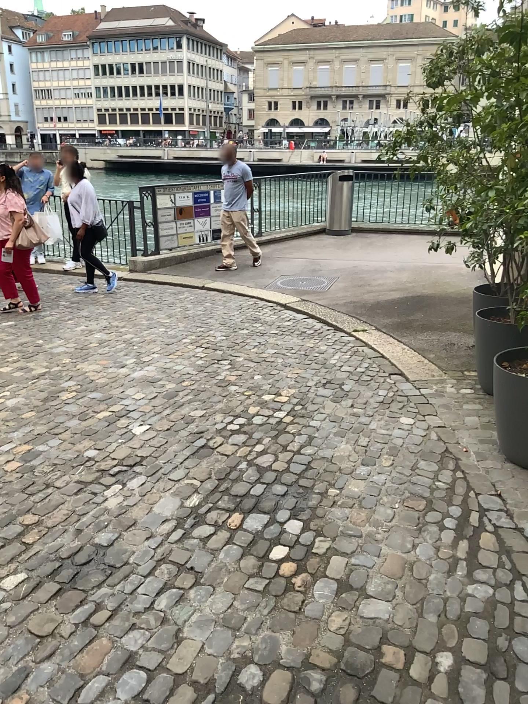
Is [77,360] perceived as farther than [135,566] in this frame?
Yes

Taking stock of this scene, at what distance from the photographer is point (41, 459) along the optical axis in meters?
3.16

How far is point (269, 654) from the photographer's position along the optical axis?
191cm

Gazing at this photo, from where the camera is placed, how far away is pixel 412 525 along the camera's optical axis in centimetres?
262

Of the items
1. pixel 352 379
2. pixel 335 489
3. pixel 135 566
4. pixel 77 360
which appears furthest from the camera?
pixel 77 360

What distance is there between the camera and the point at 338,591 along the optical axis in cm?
220

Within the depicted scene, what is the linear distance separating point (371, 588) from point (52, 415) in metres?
2.36

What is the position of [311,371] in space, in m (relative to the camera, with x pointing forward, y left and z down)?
(4.54, -0.37, 0.21)

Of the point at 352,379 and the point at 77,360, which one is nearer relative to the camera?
the point at 352,379

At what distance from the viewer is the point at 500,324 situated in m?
4.06

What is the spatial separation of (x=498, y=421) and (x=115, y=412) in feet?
7.54

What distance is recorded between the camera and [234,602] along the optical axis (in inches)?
84.4

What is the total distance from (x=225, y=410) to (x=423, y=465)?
4.31 ft

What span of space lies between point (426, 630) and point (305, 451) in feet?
4.44

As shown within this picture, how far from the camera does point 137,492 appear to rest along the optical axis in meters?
2.86

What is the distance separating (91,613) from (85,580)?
0.62 ft

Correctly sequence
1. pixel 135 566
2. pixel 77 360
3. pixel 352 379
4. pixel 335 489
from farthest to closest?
pixel 77 360 → pixel 352 379 → pixel 335 489 → pixel 135 566

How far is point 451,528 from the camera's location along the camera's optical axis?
8.57 ft

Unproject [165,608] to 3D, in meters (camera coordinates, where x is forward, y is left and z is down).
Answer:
(2.11, 0.35, 0.95)

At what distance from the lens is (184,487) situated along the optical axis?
2912 mm

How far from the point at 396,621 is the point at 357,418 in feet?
5.75

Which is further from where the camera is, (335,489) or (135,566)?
(335,489)

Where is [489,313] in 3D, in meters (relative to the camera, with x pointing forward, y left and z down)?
(4.26, -1.65, -0.22)
